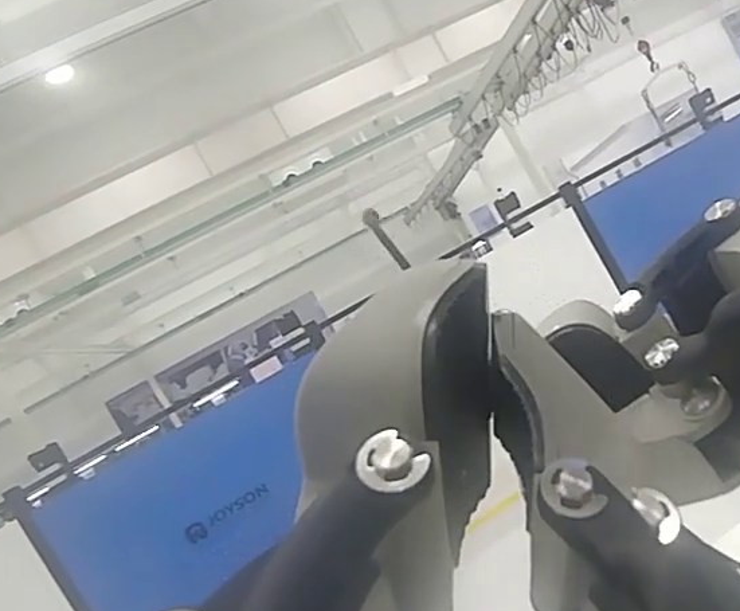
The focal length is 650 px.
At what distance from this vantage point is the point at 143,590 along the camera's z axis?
9.904 feet

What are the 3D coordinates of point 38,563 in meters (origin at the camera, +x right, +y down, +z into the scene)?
(-1.449, 1.134, 3.036)

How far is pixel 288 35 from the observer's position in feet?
19.928

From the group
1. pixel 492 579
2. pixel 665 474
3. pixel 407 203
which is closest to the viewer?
pixel 665 474

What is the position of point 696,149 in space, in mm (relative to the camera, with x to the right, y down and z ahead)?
(1700, -830, 3156)

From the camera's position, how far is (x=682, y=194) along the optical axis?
3.145m

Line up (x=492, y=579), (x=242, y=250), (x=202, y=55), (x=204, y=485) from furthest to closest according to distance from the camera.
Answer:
1. (x=242, y=250)
2. (x=202, y=55)
3. (x=204, y=485)
4. (x=492, y=579)

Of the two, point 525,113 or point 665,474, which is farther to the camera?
point 525,113

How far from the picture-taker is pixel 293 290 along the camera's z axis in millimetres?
6992

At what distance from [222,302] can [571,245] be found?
172.73 inches

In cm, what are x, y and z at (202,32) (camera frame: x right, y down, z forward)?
(-136.5, -224.1, 564.4)

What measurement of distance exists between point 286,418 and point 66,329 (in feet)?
13.262

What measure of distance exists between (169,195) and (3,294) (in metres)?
1.645

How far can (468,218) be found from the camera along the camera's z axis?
8.116 meters

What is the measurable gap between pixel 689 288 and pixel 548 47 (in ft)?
22.705

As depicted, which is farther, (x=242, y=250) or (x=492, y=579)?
(x=242, y=250)

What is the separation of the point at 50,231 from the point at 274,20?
2.702 meters

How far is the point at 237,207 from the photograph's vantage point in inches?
258.92

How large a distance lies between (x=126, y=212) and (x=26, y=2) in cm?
235.5

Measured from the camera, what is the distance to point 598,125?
21.007ft

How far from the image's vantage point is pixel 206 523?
3.035 meters

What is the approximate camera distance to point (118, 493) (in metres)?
3.035

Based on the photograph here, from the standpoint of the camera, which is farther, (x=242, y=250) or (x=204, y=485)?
(x=242, y=250)
